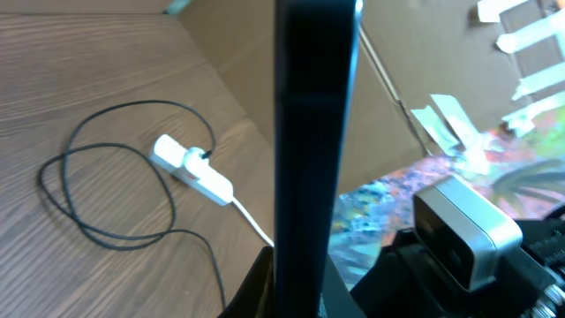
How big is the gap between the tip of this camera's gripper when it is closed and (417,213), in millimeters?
89

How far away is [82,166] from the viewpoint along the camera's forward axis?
433 mm

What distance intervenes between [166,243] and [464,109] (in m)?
0.88

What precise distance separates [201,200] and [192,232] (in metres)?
0.08

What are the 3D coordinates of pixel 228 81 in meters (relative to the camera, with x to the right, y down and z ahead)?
(-0.183, -0.257, 0.946)

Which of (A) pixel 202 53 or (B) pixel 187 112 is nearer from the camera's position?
(B) pixel 187 112

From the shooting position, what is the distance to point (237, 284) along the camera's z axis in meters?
0.59

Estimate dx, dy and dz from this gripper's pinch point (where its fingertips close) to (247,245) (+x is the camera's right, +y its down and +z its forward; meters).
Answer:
(-0.083, 0.166, 0.573)

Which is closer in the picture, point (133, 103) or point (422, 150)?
point (133, 103)

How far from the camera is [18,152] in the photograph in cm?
37.2

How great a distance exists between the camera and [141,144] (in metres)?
0.55

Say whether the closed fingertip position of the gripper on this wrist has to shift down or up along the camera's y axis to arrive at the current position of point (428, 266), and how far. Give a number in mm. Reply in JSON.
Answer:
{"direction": "down", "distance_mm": 32}

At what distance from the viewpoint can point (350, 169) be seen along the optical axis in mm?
1011

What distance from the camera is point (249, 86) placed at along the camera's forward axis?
0.94 meters

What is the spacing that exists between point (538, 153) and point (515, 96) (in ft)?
0.71

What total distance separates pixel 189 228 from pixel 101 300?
19.3 centimetres

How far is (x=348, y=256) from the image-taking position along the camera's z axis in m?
1.19

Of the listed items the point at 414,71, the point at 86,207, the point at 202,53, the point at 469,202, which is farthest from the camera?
the point at 202,53

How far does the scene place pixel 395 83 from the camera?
0.86m

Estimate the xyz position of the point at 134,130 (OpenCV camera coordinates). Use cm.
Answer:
(-28.5, -5.6, 54.6)

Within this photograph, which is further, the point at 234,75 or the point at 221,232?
the point at 234,75

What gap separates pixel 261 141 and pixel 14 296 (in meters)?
0.73

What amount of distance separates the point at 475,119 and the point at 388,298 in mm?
888

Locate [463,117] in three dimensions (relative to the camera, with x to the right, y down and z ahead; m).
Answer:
(0.548, -0.129, 0.865)

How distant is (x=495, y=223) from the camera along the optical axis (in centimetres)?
12.3

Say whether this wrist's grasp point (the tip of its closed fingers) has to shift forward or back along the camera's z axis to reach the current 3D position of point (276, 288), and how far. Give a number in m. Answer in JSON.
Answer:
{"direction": "back", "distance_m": 0.034}

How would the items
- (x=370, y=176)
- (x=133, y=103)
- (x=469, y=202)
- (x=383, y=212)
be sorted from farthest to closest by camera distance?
(x=383, y=212), (x=370, y=176), (x=133, y=103), (x=469, y=202)
